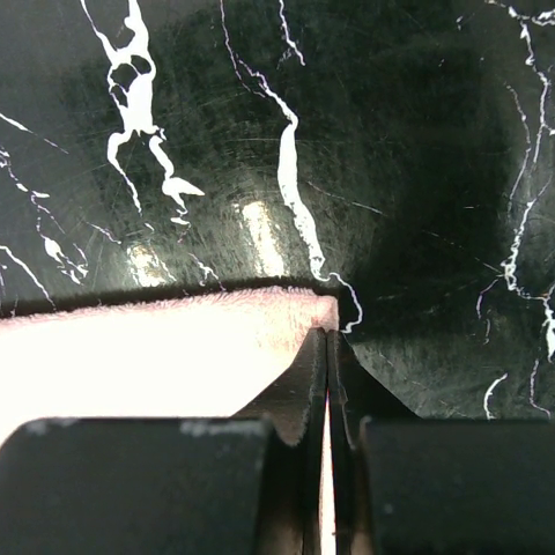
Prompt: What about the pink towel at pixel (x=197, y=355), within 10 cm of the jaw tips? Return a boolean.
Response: true

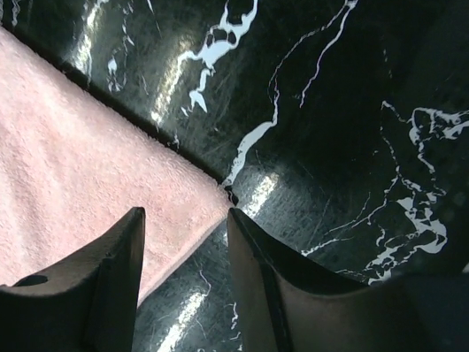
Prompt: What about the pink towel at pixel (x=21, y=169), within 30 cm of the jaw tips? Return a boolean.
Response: true

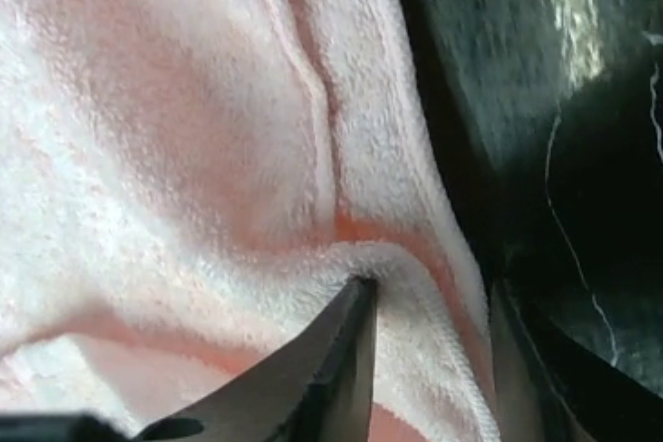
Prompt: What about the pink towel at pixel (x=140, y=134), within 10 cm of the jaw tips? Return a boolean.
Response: true

